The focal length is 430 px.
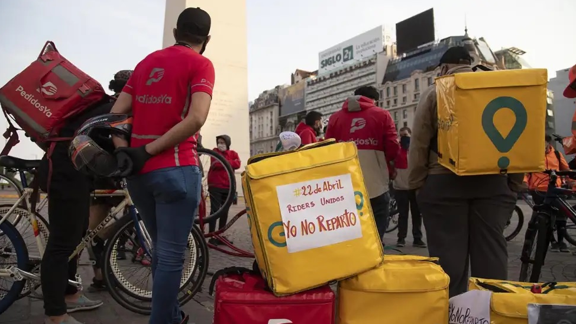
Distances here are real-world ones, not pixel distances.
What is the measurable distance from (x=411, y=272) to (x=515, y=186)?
96 centimetres

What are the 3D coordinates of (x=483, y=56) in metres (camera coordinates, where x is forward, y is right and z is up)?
(65.56, 30.04, 16.18)

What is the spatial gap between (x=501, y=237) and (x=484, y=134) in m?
0.70

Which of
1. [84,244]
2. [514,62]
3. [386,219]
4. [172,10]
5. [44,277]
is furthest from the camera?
[514,62]

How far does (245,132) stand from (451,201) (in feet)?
53.7

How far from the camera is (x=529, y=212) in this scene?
521 inches

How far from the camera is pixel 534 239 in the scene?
3326 mm

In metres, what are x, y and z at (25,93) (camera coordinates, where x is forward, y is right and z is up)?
(2.71, -1.67, 0.44)

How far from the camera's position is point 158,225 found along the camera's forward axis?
85.8 inches

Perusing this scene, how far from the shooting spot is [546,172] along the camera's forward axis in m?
3.08

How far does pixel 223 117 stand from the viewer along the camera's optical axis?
17.9 meters

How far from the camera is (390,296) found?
2.02 m

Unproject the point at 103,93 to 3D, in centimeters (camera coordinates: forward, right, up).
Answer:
(291, -126, 47)

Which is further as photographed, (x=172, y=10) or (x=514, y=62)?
(x=514, y=62)

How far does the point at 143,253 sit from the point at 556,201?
10.7ft

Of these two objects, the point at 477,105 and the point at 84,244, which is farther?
the point at 84,244

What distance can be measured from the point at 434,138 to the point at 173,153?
1.60 metres

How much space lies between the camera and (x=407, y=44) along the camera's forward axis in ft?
233

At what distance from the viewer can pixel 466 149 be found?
2.25 m

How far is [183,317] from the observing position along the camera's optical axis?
2563mm

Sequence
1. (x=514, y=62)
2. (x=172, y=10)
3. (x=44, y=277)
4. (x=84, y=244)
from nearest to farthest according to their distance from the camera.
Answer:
1. (x=44, y=277)
2. (x=84, y=244)
3. (x=172, y=10)
4. (x=514, y=62)

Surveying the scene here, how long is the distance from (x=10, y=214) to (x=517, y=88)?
3.36 m
